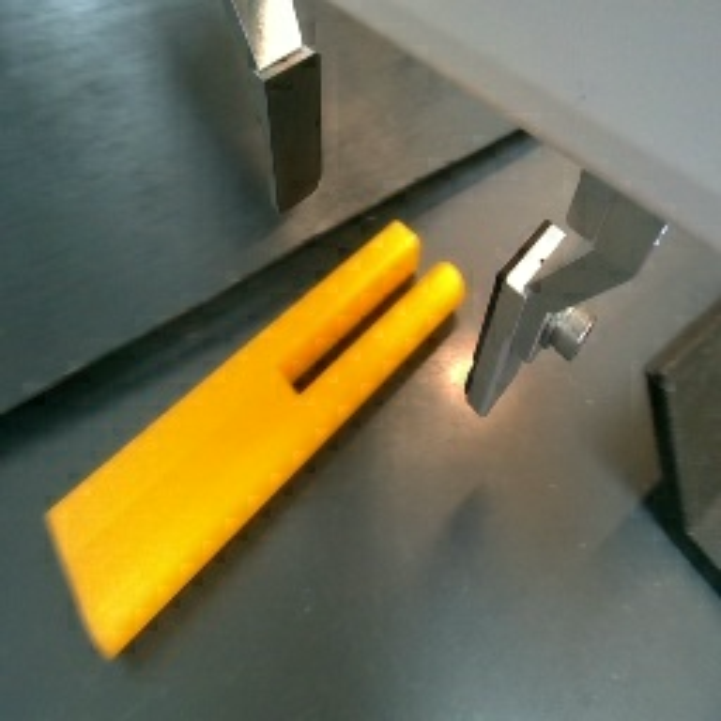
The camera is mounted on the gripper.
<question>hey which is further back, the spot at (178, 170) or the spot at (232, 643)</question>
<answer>spot at (178, 170)</answer>
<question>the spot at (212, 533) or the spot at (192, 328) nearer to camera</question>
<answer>spot at (212, 533)</answer>
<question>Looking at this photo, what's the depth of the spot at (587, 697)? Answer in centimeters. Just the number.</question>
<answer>11.7</answer>
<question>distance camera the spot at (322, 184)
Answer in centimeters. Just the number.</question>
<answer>19.7</answer>
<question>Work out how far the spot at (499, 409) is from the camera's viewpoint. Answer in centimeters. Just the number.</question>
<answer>16.2</answer>
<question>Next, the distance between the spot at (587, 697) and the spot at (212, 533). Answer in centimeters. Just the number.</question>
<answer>10.9</answer>
